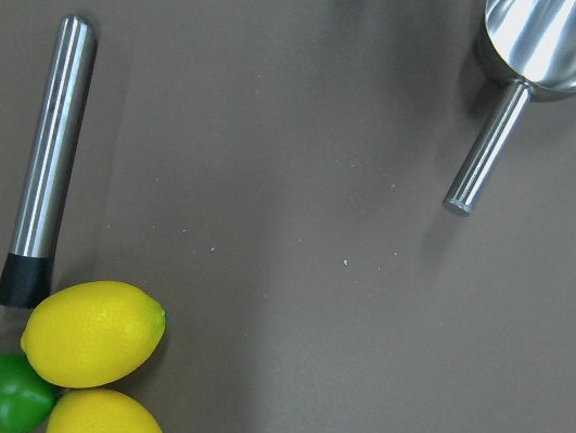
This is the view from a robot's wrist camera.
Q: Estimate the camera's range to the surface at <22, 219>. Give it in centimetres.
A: 35.6 centimetres.
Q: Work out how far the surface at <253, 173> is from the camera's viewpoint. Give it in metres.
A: 0.369 metres.
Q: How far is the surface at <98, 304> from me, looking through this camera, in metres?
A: 0.324 metres.
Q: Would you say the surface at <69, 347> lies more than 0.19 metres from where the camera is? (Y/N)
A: Y.
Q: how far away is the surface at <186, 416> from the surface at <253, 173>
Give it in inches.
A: 7.2 inches.
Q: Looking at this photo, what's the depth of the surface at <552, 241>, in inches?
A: 14.1 inches.
